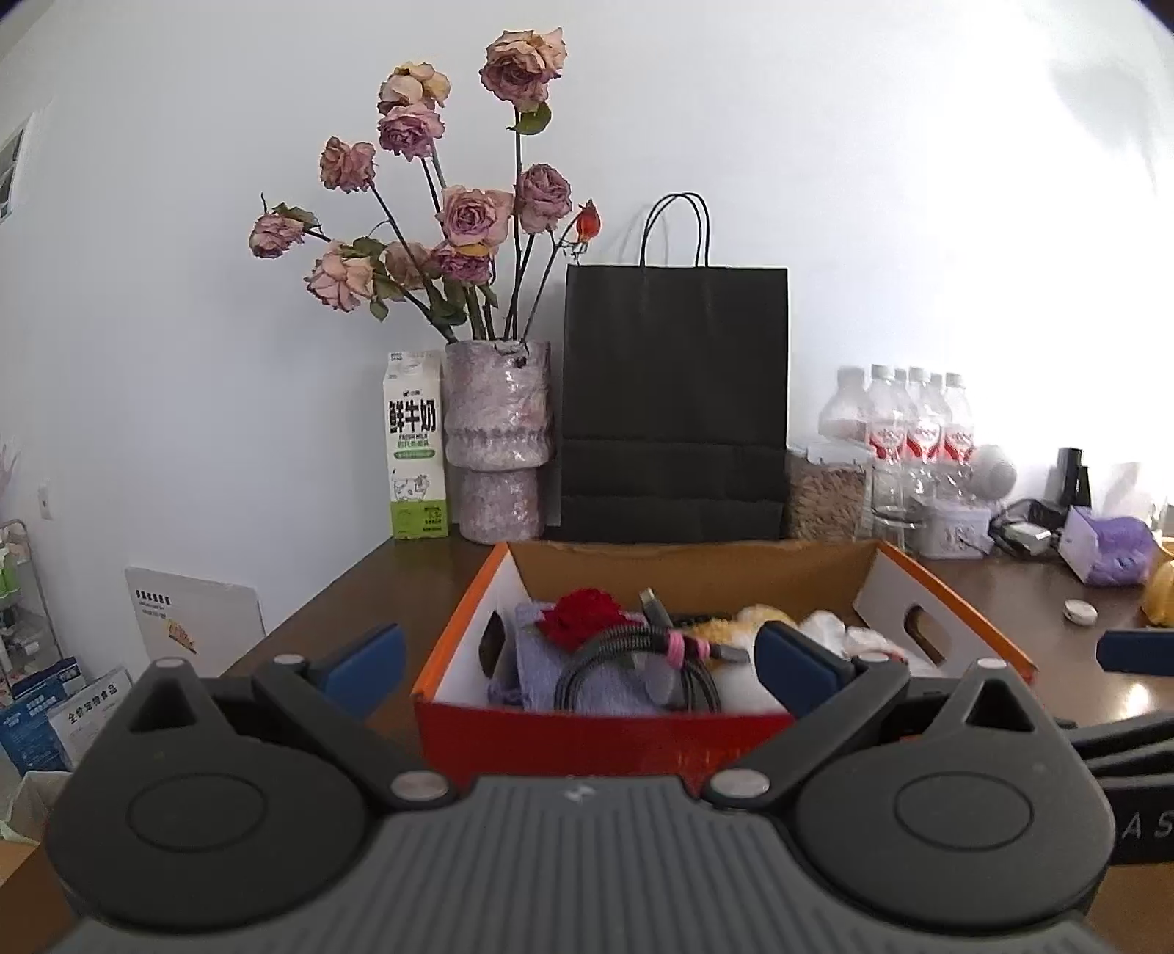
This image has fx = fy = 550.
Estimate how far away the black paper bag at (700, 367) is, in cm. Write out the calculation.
Physical size ≈ 25.1 cm
Edge pixels: (563, 366), (786, 369)
Size in pixels = √((786 - 563)² + (369 - 366)²) = 223 px
Depth = focal length · physical size / size in pixels = 550 · 25.1 / 223 = 61.9 cm
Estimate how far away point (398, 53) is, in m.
0.60
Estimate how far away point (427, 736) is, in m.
0.23
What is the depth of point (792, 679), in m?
0.11
